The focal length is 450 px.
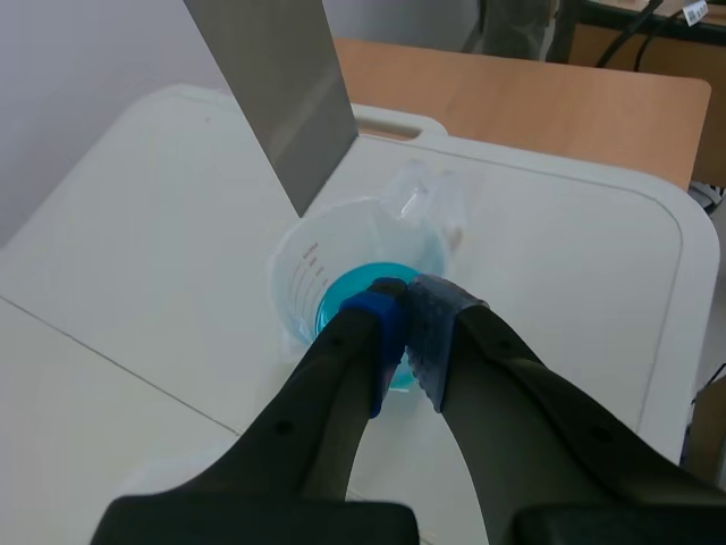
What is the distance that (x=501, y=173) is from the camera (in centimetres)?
33.7

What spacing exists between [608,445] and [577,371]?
0.213 m

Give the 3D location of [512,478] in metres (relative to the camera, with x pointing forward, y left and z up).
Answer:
(0.081, -0.027, -0.036)

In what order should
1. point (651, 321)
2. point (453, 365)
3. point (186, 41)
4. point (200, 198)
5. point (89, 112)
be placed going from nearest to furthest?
point (453, 365)
point (651, 321)
point (200, 198)
point (89, 112)
point (186, 41)

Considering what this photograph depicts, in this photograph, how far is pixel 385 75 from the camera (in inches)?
29.95

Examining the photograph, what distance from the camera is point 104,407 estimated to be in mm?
320

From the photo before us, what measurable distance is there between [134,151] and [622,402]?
18.71 inches

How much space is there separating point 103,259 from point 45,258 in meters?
0.065

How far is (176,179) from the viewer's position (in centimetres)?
41.8

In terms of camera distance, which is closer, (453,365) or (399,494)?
(453,365)

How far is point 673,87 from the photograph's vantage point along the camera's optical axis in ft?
2.017

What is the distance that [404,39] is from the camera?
1.315 m

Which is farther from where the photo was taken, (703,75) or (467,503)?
(703,75)

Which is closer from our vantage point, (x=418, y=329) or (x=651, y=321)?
(x=418, y=329)

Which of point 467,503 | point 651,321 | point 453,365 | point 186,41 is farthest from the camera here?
point 186,41

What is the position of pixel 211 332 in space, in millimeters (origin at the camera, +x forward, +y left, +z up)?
(330, 115, -38)

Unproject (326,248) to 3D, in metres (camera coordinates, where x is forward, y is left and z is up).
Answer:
(0.270, 0.024, 0.020)

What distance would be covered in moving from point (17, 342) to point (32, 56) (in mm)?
361

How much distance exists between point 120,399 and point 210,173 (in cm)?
21.0

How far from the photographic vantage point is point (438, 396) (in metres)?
0.114

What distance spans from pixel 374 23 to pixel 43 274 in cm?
105.4

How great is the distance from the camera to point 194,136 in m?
0.443

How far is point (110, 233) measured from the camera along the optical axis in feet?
1.324
